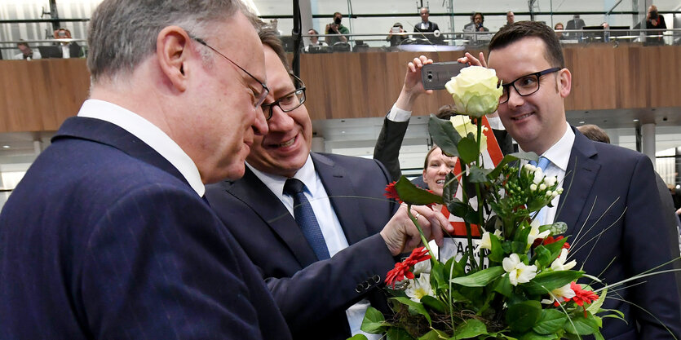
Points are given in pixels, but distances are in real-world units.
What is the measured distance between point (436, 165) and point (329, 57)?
6.85 meters

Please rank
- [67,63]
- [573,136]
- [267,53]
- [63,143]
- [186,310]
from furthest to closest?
1. [67,63]
2. [573,136]
3. [267,53]
4. [63,143]
5. [186,310]

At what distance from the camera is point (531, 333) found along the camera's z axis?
3.03 ft

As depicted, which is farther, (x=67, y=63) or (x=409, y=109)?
(x=67, y=63)

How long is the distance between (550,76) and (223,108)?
3.76ft

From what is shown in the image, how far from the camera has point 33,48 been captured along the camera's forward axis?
8.63m

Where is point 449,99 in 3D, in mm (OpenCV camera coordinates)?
(1837, -1192, 9055)

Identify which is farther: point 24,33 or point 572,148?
point 24,33

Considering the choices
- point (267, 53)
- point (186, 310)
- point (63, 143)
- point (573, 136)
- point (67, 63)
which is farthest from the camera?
point (67, 63)

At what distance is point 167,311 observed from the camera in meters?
0.60

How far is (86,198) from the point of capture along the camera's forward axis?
0.64m

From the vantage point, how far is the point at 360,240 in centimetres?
130

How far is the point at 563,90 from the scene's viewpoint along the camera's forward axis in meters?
1.68

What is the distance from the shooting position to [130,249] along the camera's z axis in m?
0.60

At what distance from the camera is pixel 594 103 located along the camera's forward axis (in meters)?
9.44

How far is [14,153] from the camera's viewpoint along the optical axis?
9.52m

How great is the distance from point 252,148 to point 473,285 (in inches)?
27.9

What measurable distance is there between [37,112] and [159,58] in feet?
30.1

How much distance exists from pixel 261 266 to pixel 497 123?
92cm

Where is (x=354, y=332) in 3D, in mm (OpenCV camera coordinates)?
(34, 402, 1334)

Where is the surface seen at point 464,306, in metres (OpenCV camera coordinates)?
(0.22, 0.25, 0.97)

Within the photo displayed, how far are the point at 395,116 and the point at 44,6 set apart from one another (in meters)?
9.40

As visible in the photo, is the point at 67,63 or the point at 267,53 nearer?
the point at 267,53
